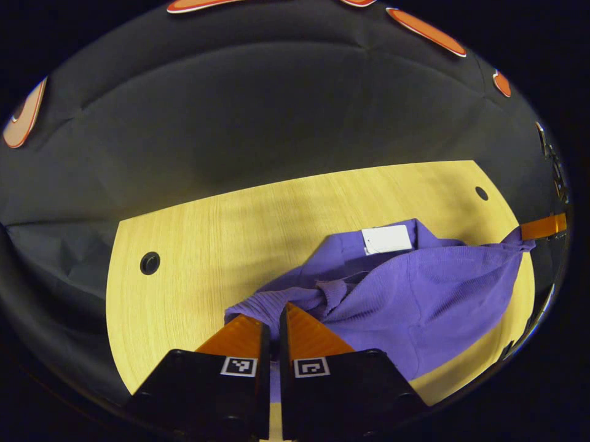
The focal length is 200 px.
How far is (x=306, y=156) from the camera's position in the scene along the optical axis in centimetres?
32.8

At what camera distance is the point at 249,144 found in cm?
26.7

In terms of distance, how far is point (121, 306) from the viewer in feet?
0.80

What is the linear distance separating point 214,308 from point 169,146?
0.946ft

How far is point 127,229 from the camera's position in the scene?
357 millimetres

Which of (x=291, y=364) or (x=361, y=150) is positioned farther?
(x=361, y=150)

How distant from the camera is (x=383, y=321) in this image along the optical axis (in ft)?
0.71

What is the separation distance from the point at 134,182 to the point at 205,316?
29.2cm

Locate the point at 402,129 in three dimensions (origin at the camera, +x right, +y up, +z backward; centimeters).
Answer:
(20.1, 18.7, -28.4)

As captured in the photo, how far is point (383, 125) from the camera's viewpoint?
27.1 centimetres

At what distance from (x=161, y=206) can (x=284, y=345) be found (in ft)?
1.36

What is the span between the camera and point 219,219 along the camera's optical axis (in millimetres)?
364

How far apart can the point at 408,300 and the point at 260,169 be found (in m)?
0.34

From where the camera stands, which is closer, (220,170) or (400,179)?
(220,170)

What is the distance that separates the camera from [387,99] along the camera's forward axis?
21.3cm

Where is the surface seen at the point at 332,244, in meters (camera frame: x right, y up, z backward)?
(0.061, -0.043, -0.309)

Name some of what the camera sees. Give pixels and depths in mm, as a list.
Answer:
- light wooden table [225,245]: 330 mm
- white tag [386,238]: 310 mm
- purple knit garment [422,288]: 234 mm
